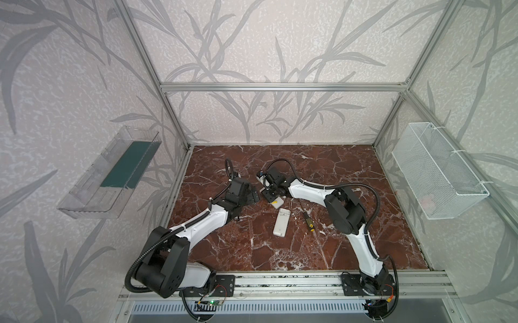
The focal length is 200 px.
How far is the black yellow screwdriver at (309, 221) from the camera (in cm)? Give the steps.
Opposite edges: (305, 211), (313, 231)
Physical size: about 9.9 cm
Size in pixels = sqrt((313 - 305)^2 + (231 - 211)^2) = 22 px
Distance = focal length * physical size / size in pixels = 200 * 9.9 / 22 = 90.0 cm
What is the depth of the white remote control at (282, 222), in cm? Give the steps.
Opposite edges: (278, 236), (285, 208)
Physical size: about 13.2 cm
Size in pixels = sqrt((285 - 278)^2 + (236 - 208)^2) = 29 px
Distance = focal length * physical size / size in pixels = 200 * 13.2 / 29 = 91.0 cm
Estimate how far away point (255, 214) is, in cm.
95.1
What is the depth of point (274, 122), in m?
1.168
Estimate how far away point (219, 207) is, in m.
0.621
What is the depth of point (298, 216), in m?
0.945
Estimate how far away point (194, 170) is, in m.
1.124
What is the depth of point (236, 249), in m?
0.851
